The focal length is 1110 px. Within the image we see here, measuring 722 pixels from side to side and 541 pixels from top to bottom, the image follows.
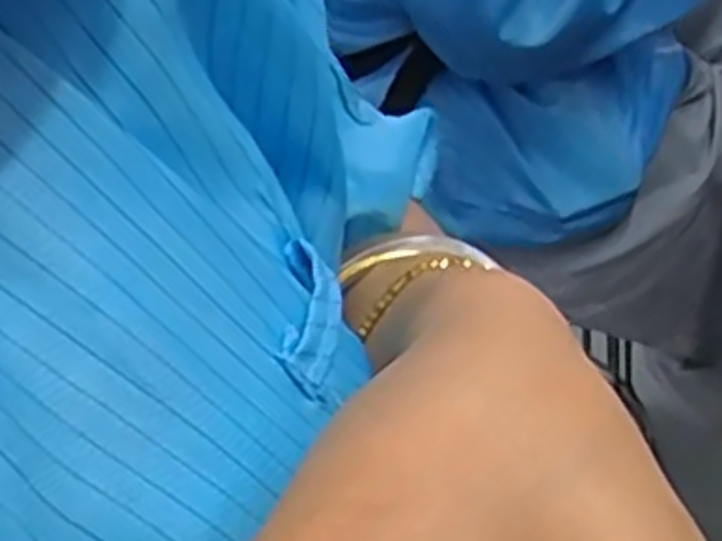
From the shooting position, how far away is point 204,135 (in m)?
0.190

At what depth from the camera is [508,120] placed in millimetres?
772

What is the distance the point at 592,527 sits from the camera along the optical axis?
131 mm

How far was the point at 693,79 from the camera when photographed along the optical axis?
2.656ft

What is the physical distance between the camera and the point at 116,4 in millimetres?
178

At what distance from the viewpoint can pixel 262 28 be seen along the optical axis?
0.211 m

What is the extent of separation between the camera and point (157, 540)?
147 mm

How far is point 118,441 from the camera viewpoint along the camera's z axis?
0.150 meters

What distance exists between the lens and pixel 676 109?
811 millimetres
